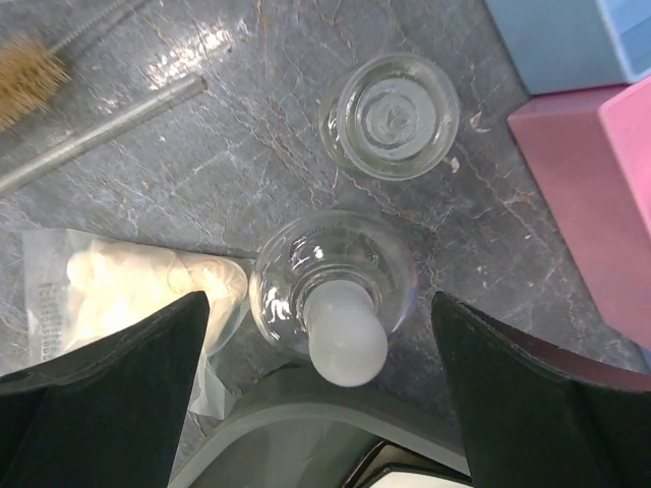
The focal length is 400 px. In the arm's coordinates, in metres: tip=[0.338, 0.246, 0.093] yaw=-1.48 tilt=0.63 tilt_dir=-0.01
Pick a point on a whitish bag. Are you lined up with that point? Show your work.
Whitish bag: at (94, 285)
Spot straight below the gripper: (318, 300)
Offset right in the image ≈ -0.114 m
Offset up in the image ≈ -0.013 m (measured parallel to the ground, though from here the point appears above the landing spot)
Image right, in the arm's axes = (cos(yaw), sin(yaw)) = (cos(-1.48), sin(-1.48)) = (0.091, -0.996)
Image up, in the arm's axes = (-sin(yaw), cos(yaw)) = (0.996, 0.091)
Move = offset right * image right + offset up * image up = -0.114 * (0.091, -0.996) + (-0.013) * (0.996, 0.091) = (-0.023, 0.112) m
Target = tip + move = (0.338, 0.246) + (-0.023, 0.112) = (0.315, 0.358) m
Distance to move = sqrt((-0.023)^2 + 0.112^2) = 0.114 m
Lined up (within 0.02 m)? 0.114 >= 0.02, so no
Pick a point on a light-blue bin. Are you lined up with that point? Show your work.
Light-blue bin: at (568, 45)
Spot straight below the gripper: (318, 300)
Offset right in the image ≈ 0.105 m
Offset up in the image ≈ 0.096 m
Image right, in the arm's axes = (cos(yaw), sin(yaw)) = (cos(-1.48), sin(-1.48)) = (0.091, -0.996)
Image up, in the arm's axes = (-sin(yaw), cos(yaw)) = (0.996, 0.091)
Move = offset right * image right + offset up * image up = 0.105 * (0.091, -0.996) + 0.096 * (0.996, 0.091) = (0.105, -0.096) m
Target = tip + move = (0.338, 0.246) + (0.105, -0.096) = (0.443, 0.150) m
Distance to move = sqrt(0.105^2 + (-0.096)^2) = 0.142 m
Lined up (within 0.02 m)? 0.142 >= 0.02, so no
